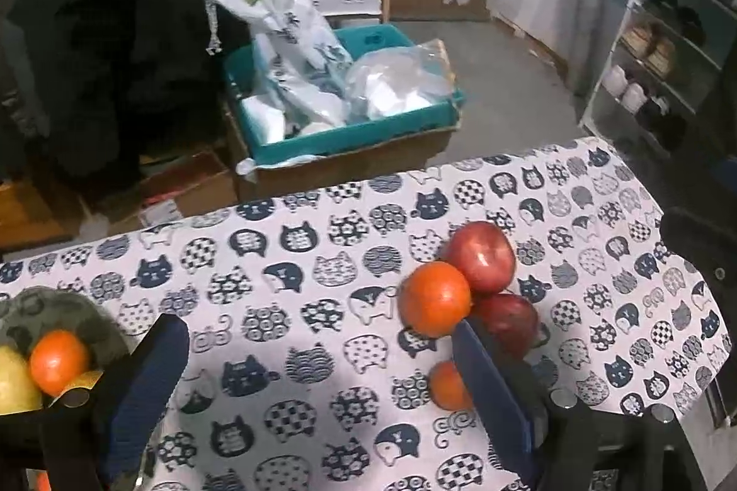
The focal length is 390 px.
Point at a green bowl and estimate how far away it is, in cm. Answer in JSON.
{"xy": [26, 311], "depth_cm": 31.8}
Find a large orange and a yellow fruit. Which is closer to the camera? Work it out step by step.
Large orange: at (433, 299), depth ≈ 30.1 cm
Yellow fruit: at (7, 381), depth ≈ 23.1 cm
Compare the depths: 23.1 < 30.1
Closer: yellow fruit
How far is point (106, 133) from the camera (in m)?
0.515
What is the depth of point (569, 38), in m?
1.340
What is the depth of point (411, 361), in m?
0.321
